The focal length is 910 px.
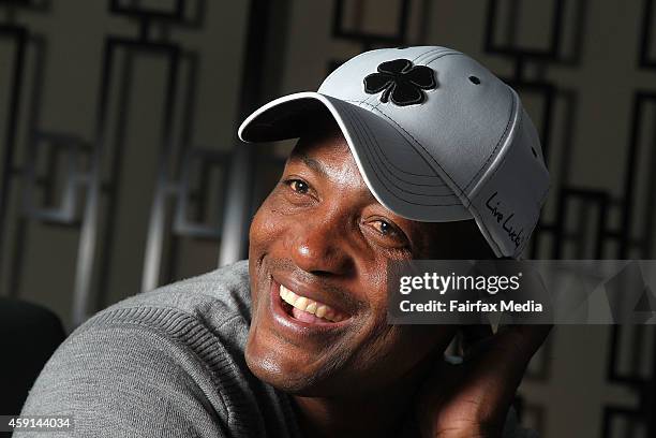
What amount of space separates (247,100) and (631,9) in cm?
119

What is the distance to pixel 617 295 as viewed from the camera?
101cm

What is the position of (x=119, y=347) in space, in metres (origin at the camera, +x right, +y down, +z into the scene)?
(-0.22, 0.14, 0.97)

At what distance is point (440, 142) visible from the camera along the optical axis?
0.99 meters

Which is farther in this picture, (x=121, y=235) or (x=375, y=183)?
(x=121, y=235)

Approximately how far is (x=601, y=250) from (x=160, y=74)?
1432 millimetres

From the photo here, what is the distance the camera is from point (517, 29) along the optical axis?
2.75 metres

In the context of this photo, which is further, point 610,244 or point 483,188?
point 610,244

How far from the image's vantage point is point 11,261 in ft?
8.91

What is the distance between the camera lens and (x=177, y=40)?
275 cm

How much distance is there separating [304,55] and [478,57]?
520 mm

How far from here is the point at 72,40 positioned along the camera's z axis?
8.90 feet

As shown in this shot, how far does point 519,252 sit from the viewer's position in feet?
3.63

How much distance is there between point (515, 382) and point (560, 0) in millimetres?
1778

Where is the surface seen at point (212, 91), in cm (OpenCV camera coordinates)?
(-34, -38, 272)

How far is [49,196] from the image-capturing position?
107 inches

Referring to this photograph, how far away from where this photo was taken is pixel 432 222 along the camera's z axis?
1.01 meters

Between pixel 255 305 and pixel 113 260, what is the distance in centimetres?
176

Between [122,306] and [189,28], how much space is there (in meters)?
1.82

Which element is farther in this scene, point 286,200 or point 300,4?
point 300,4

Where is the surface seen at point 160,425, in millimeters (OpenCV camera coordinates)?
(-168, 207, 914)
